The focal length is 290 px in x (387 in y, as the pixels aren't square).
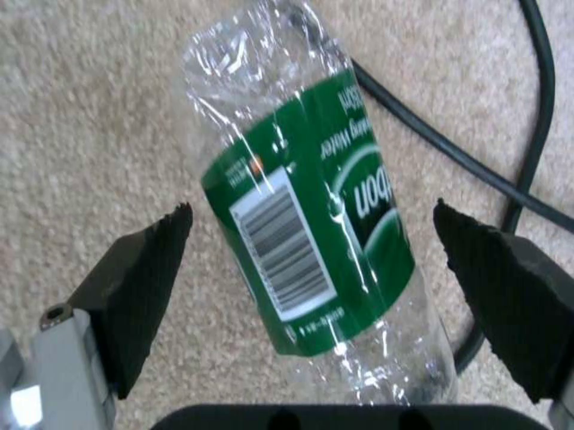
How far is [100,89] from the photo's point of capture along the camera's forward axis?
12.4cm

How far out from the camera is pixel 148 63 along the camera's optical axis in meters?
0.128

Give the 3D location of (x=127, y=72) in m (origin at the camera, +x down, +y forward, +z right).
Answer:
(-0.047, 0.126, -0.070)

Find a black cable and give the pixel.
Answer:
[478,167]

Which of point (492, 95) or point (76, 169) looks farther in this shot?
point (492, 95)

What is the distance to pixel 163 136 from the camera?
128 mm

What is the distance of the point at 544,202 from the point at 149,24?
218mm

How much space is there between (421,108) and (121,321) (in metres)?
0.160

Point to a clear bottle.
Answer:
(311, 215)

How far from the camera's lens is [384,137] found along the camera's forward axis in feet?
0.503

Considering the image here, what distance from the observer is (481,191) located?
16.4cm

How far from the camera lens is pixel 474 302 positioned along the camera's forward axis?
9.8 centimetres

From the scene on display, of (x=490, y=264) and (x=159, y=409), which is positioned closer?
(x=490, y=264)

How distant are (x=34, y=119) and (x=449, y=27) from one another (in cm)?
20.8

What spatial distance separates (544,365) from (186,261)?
12.4 cm

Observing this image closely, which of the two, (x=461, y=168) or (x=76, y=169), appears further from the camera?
(x=461, y=168)

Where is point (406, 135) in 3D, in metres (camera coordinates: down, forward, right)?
(-0.033, 0.156, 0.063)

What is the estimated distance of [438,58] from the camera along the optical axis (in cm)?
16.2

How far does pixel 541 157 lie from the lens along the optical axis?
0.176 metres
